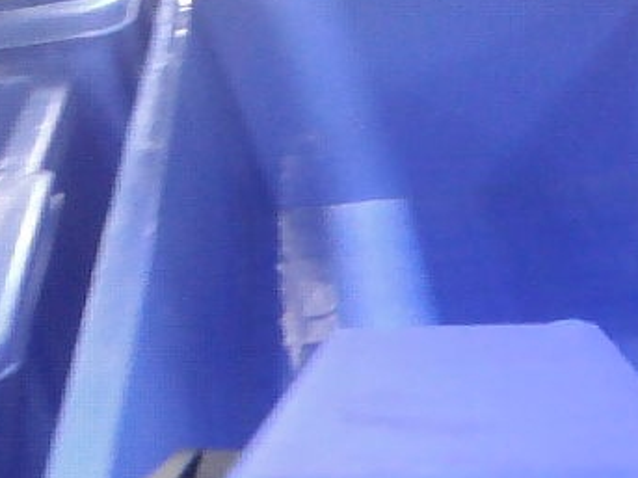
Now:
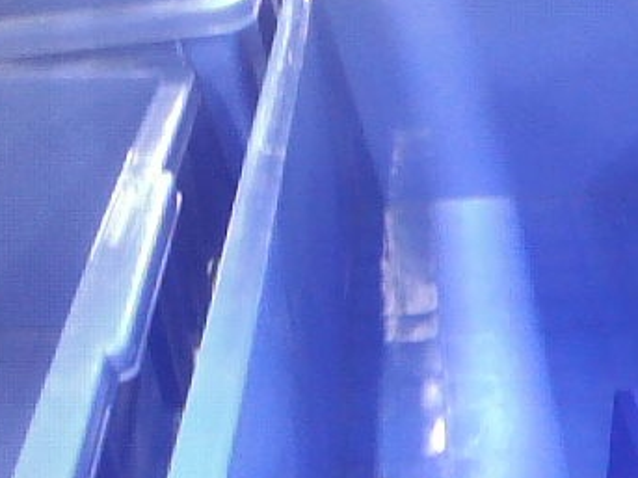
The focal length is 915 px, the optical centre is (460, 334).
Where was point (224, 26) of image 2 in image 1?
[98, 29]
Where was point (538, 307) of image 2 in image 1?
[436, 302]
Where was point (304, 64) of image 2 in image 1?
[183, 63]
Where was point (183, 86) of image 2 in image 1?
[58, 90]
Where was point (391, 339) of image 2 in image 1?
[290, 341]
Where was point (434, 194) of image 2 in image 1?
[327, 197]
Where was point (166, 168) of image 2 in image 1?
[42, 169]
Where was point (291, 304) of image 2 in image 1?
[179, 298]
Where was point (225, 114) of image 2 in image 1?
[104, 115]
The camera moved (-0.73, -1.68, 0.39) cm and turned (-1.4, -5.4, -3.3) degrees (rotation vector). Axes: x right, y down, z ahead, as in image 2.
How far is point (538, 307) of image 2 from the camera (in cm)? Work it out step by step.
In image 1: (436, 302)
Lens distortion: small
With the camera's turn undone = (436, 302) rotated by (1.4, 5.4, 3.3) degrees = (525, 281)
Parallax in y = 281 - 307 = -26 px
Pixels from centre = 281 - 334 = -53 px
Depth = (focal length × move down - pixels from centre × move ahead) / parallax = (915 × (-1.68) - (-53) × 0.39) / (-26) = (-1537.2 - (-20.67)) / (-26) = -1516.53 / (-26) = 58.3 cm
